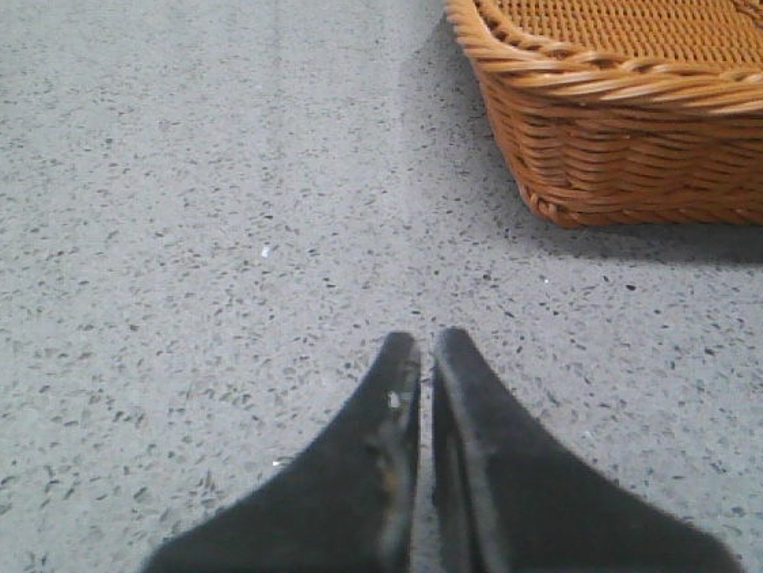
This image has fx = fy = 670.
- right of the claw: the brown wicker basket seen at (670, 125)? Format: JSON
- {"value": true}
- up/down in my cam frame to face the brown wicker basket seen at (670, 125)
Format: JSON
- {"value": "up"}
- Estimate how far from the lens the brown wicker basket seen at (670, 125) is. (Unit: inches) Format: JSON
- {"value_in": 7.2}
